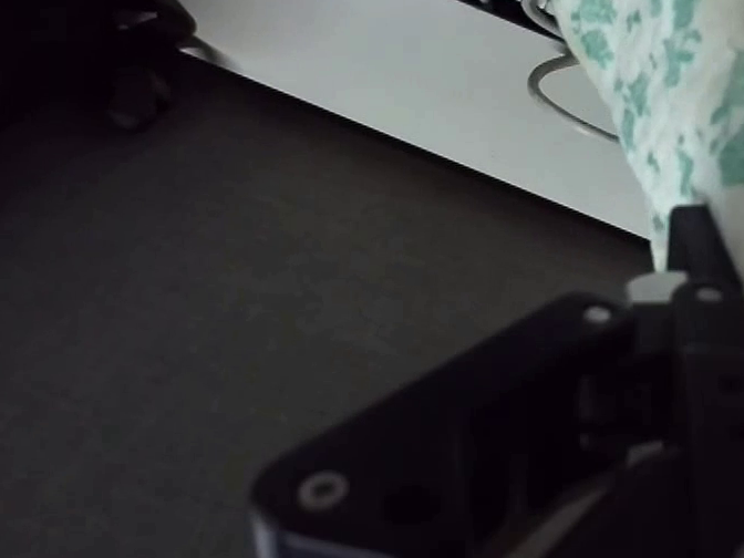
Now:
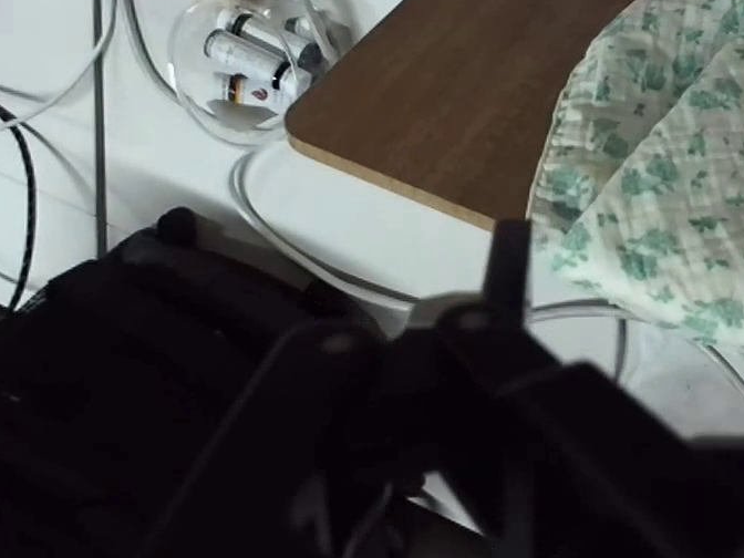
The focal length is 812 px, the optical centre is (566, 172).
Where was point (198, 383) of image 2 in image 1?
out of view
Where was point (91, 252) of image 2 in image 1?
out of view
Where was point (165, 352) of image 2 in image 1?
out of view
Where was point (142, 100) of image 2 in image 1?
out of view
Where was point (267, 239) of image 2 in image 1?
out of view
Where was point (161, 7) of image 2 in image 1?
out of view
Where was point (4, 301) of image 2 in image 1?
out of view
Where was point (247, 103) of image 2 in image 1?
out of view
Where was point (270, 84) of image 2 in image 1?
out of view
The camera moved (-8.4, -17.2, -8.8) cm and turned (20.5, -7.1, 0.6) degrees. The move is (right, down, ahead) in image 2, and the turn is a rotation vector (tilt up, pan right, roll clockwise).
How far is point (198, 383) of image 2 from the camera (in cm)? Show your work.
In image 1: out of view, so can't triangulate
Estimated depth ≈ 68.4 cm
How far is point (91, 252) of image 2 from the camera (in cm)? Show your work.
In image 1: out of view, so can't triangulate
Estimated depth ≈ 85.8 cm
